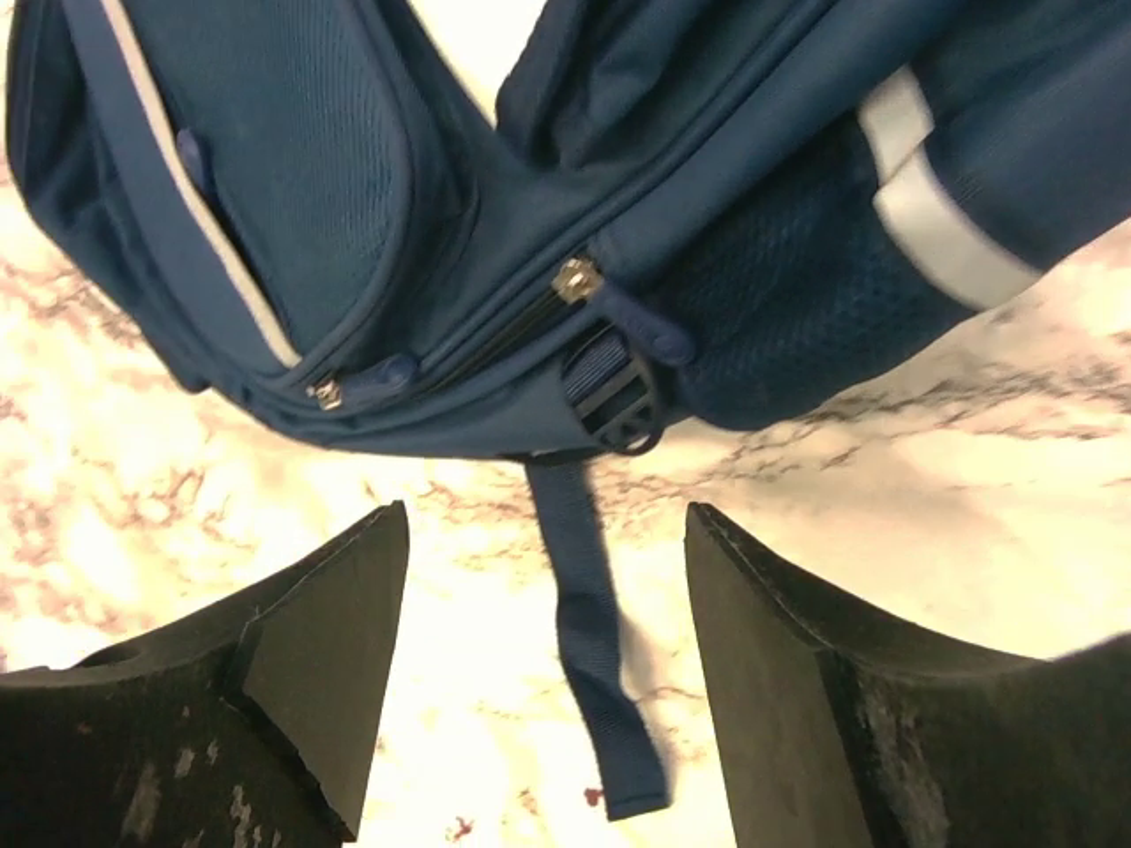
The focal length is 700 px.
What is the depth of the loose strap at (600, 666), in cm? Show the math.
Real size ≈ 13.7 cm
Opposite edges: (547, 465), (639, 814)
Size in pixels = √((639 - 547)² + (814 - 465)²) = 361 px
Distance from the camera = focal length · real size / size in pixels = 700 · 13.7 / 361 = 26.6 cm
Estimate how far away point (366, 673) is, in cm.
11.8
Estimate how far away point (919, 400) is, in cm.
20.0
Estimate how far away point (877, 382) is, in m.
0.20
